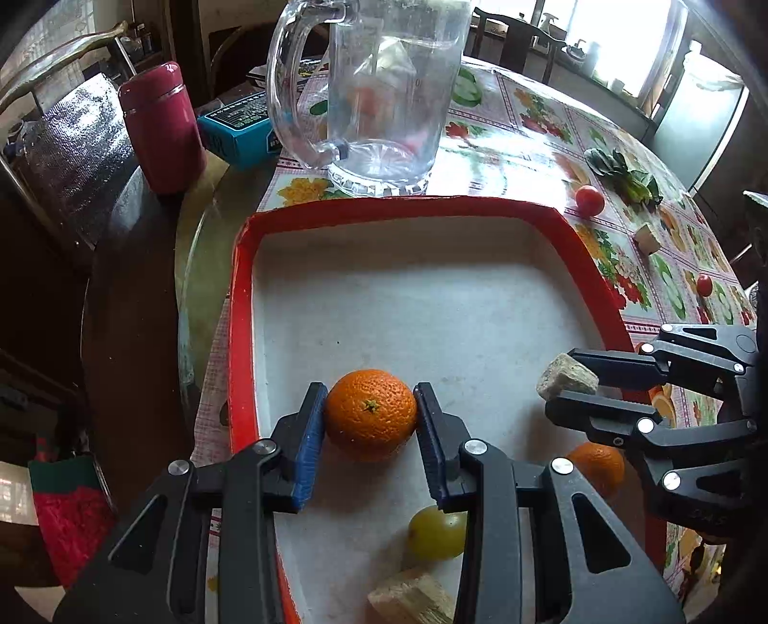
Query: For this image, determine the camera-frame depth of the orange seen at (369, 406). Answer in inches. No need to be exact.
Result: The camera is 4 inches from the orange seen at (369, 406).
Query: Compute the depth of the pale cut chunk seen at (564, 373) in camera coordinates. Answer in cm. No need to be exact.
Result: About 11 centimetres from the camera.
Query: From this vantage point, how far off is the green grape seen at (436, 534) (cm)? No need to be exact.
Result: Around 9 centimetres.
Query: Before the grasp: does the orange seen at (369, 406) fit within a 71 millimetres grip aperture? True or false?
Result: True.
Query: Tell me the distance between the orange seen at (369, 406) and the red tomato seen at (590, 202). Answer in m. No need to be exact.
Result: Somewhere around 0.28 metres.
